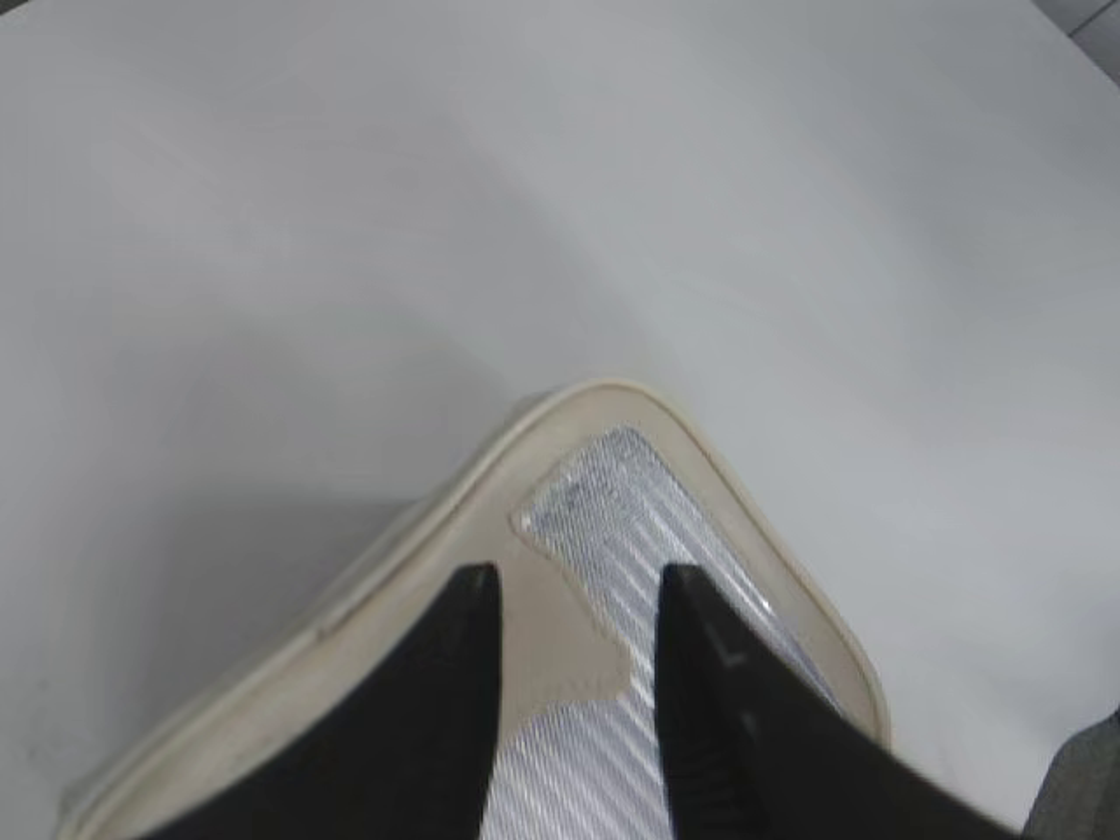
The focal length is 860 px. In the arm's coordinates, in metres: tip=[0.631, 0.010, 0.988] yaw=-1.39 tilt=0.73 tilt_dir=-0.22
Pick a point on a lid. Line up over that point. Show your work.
Lid: pixel (604, 508)
Spot straight below the gripper: (370, 649)
Error right in the picture ≈ 0.041 m
Error up in the picture ≈ 0.035 m
Picture right, in the arm's axes = (cos(yaw), sin(yaw)) = (cos(-1.39), sin(-1.39)) = (0.180, -0.984)
Picture up, in the arm's axes = (-sin(yaw), cos(yaw)) = (0.984, 0.180)
Move = error right × picture right + error up × picture up = 0.041 × (0.180, -0.984) + 0.035 × (0.984, 0.180) = (0.042, -0.034) m
Target = tip + move = (0.631, 0.010) + (0.042, -0.034) = (0.673, -0.024) m
Length of the move = √(0.042² + (-0.034)²) = 0.054 m
Already lined up (within 0.02 m)? 0.054 ≥ 0.02, so no
